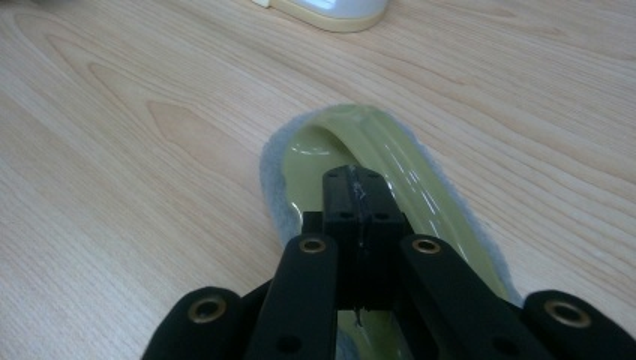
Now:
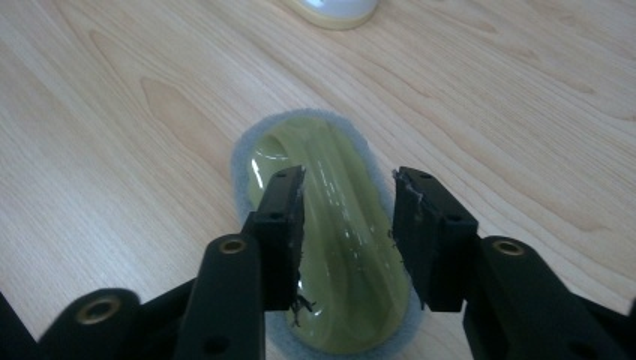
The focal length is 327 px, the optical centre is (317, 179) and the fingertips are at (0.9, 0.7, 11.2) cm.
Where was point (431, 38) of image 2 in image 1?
[450, 29]
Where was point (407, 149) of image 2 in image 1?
[455, 139]
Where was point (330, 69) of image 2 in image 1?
[352, 70]
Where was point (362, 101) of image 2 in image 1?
[393, 96]
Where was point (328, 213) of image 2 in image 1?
[410, 205]
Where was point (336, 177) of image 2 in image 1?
[412, 163]
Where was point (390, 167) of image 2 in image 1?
[443, 160]
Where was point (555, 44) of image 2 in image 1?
[579, 19]
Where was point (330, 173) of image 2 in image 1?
[403, 157]
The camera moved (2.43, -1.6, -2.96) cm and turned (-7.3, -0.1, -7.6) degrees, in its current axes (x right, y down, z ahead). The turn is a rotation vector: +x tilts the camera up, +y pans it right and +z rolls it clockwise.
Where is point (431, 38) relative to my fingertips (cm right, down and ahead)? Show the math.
Same point in image 1: (450, 29)
Lens distortion: small
Without the rotation = (450, 29) rotated by (7.3, 0.1, 7.6) degrees = (482, -4)
Parallax in x = 482 - 431 = 51 px
Pixels from centre = 482 - 317 = 165 px
Depth = (focal length * move right - pixels from centre * move ahead) / parallax = (327 * 2.43 - 165 * (-2.96)) / 51 = (794.61 - (-488.4)) / 51 = 1283.01 / 51 = 25.2 cm
Right of the camera = (x - centre x) * depth / focal length = (431 - 317) * 25.2 / 327 = 8.8 cm
Down from the camera = (y - centre y) * depth / focal length = (38 - 179) * 25.2 / 327 = -10.9 cm
From the fingertips = (right, down, depth) - fingertips = (8.8, -10.9, 25.2) - (0.9, 0.7, 11.2) = (7.9, -11.6, 14.0) cm
Would closing now pinch that exact spot? no
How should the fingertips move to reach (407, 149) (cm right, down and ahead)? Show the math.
Same point in image 1: (455, 139)
Lens distortion: small
Without the rotation = (455, 139) rotated by (7.3, 0.1, 7.6) degrees = (465, 115)
Parallax in x = 465 - 407 = 58 px
Pixels from centre = 465 - 317 = 148 px
Depth = (focal length * move right - pixels from centre * move ahead) / parallax = (327 * 2.43 - 148 * (-2.96)) / 58 = (794.61 - (-438.08)) / 58 = 1232.69 / 58 = 21.3 cm
Right of the camera = (x - centre x) * depth / focal length = (407 - 317) * 21.3 / 327 = 5.9 cm
Down from the camera = (y - centre y) * depth / focal length = (149 - 179) * 21.3 / 327 = -2.0 cm
From the fingertips = (right, down, depth) - fingertips = (5.9, -2.0, 21.3) - (0.9, 0.7, 11.2) = (5.0, -2.7, 10.1) cm
Would closing now pinch that exact spot? no
